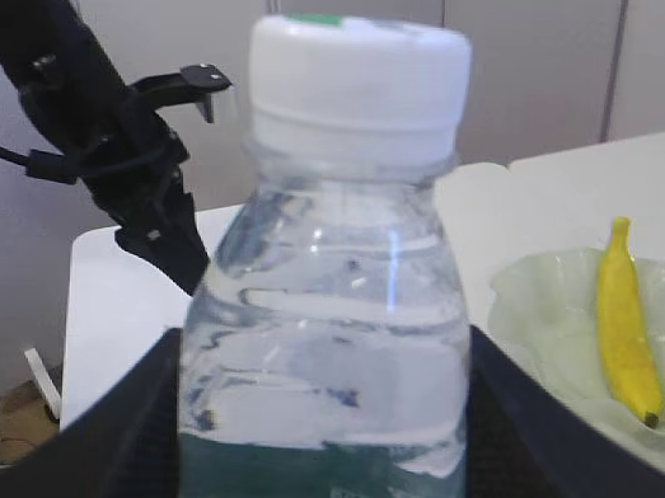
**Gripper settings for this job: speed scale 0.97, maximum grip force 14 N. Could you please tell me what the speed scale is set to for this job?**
It is set to 0.97.

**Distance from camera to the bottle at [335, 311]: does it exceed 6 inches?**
no

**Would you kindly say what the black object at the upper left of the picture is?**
A black robot arm

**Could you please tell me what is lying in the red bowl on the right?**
The bowl is actually a pale, whitish-green colour rather than red, and a banana is lying in it.

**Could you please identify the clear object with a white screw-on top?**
It is a clear plastic bottle with liquid inside.

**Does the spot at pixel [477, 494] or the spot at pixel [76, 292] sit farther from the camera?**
the spot at pixel [76, 292]

